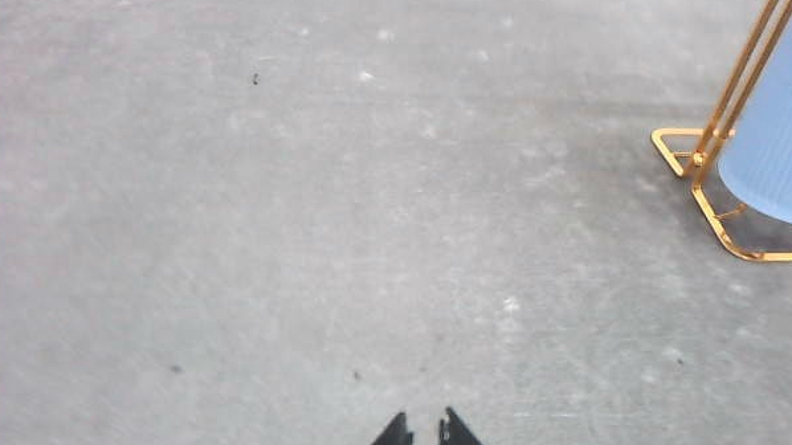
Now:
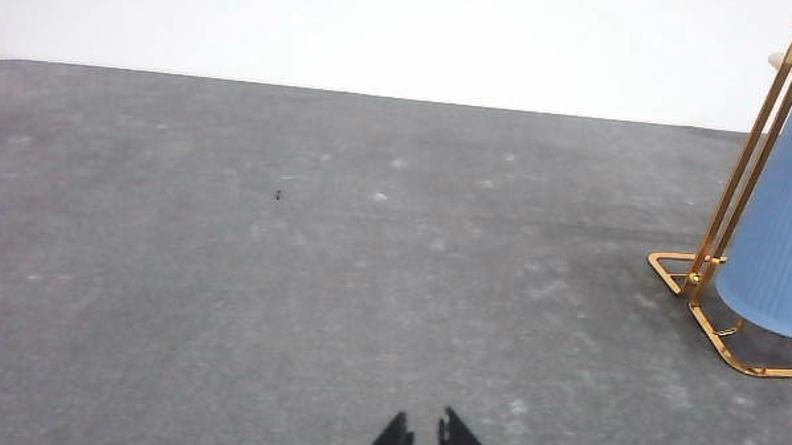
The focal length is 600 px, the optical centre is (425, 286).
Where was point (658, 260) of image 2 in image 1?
[662, 137]
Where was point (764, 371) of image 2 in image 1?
[763, 256]
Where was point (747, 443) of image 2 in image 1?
[740, 331]
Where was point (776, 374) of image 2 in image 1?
[775, 258]
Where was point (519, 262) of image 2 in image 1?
[515, 148]
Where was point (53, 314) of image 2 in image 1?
[30, 224]
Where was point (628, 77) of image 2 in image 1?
out of view
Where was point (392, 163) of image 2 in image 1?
[378, 35]
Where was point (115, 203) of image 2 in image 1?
[82, 96]
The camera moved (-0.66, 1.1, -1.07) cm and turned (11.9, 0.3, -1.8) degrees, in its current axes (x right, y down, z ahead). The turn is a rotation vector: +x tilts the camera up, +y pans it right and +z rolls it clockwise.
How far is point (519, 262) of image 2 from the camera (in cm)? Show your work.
Same point in image 1: (515, 148)
Lens distortion: small
With the camera's turn undone = (515, 148) rotated by (-11.9, -0.3, 1.8) degrees = (512, 278)
Disparity in y = 278 - 262 = 16 px
Pixels from centre = 278 - 286 = -8 px
Depth = (focal length × move down - pixels from centre × move ahead) / disparity = (600 × 1.1 - (-8) × (-1.07)) / 16 = (660 - 8.56) / 16 = 651.44 / 16 = 40.7 cm
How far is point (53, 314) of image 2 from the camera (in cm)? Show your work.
Same point in image 1: (30, 224)
Lens distortion: small
With the camera's turn undone = (30, 224) rotated by (-11.9, -0.3, 1.8) degrees = (26, 337)
Disparity in x = 26 - 53 = -27 px
Pixels from centre = 26 - 425 = -399 px
Depth = (focal length × move right - pixels from centre × move ahead) / disparity = (600 × (-0.66) - (-399) × (-1.07)) / (-27) = (-396 - 426.93) / (-27) = -822.93 / (-27) = 30.5 cm
